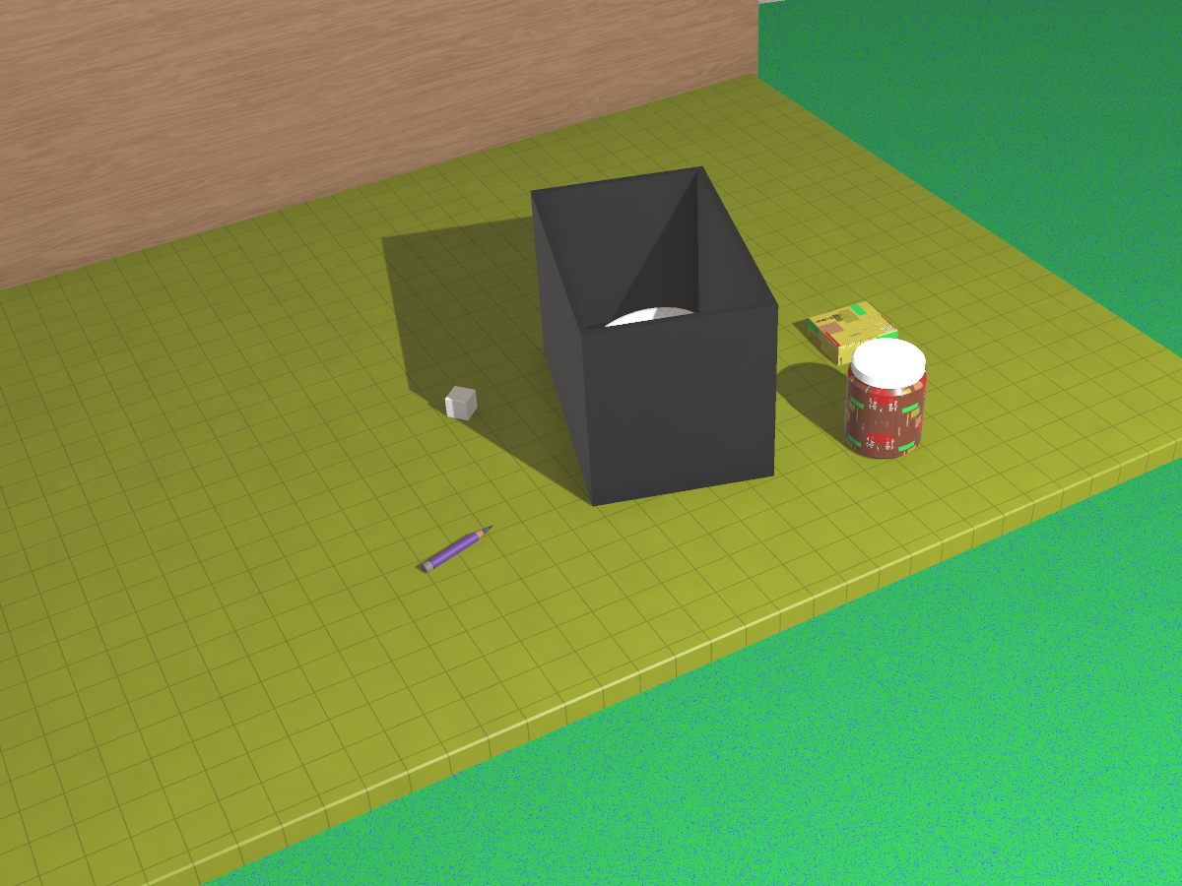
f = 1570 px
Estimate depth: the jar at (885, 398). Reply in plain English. About 5.4 feet from the camera.
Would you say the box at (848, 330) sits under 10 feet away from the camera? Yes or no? yes
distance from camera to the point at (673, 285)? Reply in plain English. Its depth is about 6.2 feet.
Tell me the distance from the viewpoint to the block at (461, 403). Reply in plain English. Depth: 5.9 feet.
